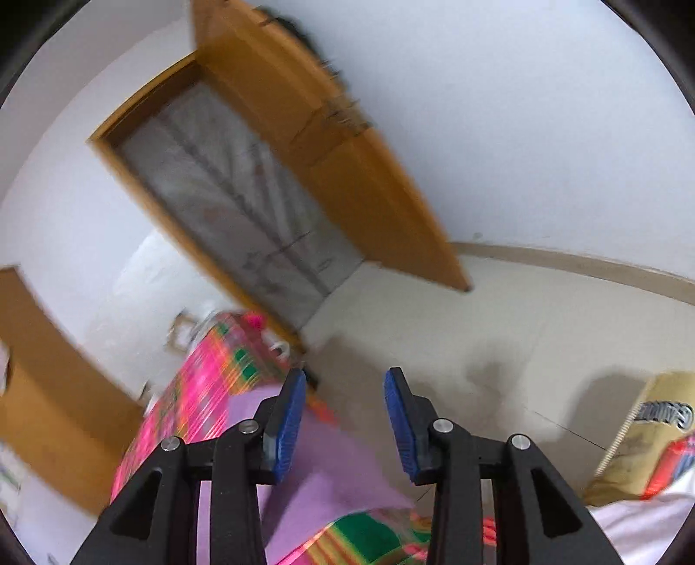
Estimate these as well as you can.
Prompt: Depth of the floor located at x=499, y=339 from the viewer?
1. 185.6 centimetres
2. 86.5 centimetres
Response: 2

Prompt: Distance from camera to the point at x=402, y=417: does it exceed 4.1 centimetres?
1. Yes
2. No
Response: 1

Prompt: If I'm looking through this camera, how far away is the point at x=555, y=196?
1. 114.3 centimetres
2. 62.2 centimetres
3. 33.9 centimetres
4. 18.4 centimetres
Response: 2

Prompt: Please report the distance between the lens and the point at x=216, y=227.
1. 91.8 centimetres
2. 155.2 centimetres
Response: 2

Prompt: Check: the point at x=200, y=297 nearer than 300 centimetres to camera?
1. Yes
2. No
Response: 1

